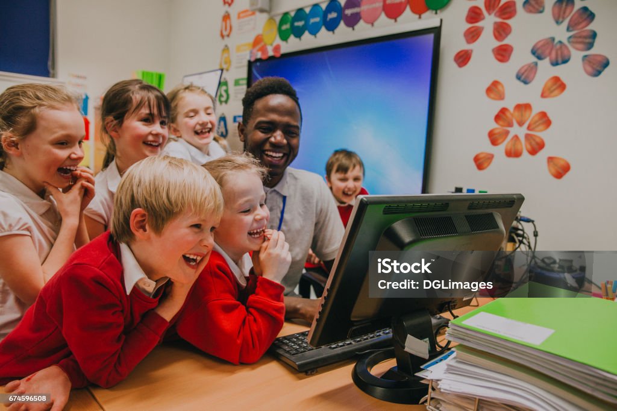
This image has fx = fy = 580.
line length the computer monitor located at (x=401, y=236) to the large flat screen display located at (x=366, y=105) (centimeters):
182
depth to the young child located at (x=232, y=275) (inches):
53
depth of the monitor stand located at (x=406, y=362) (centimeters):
120
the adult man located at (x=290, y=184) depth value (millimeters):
1916
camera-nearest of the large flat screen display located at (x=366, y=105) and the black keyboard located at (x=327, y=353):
black keyboard
